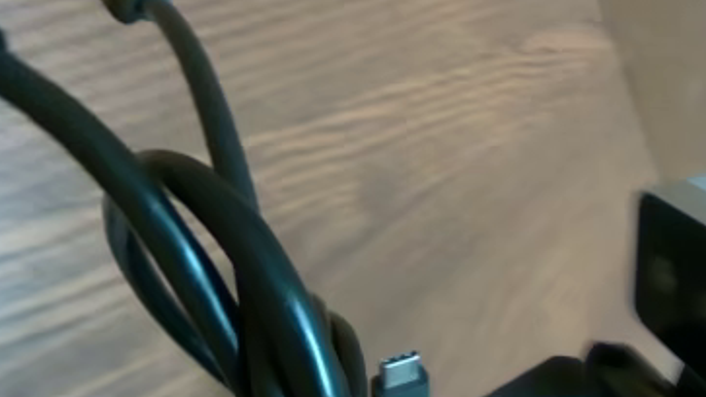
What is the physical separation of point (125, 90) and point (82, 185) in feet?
0.167

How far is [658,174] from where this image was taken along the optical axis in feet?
2.585

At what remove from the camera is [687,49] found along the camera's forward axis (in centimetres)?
73.2

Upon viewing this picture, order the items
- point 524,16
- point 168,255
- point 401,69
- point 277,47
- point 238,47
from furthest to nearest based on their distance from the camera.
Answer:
point 524,16, point 401,69, point 277,47, point 238,47, point 168,255

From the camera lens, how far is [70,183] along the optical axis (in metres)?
0.256

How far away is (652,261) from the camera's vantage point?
0.161 m

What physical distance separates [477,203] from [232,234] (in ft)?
1.343

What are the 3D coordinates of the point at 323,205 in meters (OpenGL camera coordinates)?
(-0.017, -0.004, -0.359)

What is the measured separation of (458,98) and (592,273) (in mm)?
231

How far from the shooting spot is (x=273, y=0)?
0.368m

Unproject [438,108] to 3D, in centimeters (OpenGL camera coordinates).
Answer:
(6.2, 6.5, -46.5)

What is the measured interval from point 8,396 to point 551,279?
0.425m

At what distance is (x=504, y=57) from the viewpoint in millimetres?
560

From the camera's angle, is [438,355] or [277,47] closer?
[277,47]

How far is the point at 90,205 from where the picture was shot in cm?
26.0

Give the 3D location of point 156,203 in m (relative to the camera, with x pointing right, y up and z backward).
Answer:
(-0.024, -0.001, -0.078)

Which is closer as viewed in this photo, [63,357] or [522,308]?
[63,357]

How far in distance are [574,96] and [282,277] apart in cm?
63.1

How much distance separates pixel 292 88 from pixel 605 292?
15.70 inches

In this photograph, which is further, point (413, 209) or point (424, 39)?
point (424, 39)

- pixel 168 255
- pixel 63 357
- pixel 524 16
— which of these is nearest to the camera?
pixel 168 255

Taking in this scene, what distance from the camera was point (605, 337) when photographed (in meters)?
0.583

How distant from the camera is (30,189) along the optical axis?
0.802ft
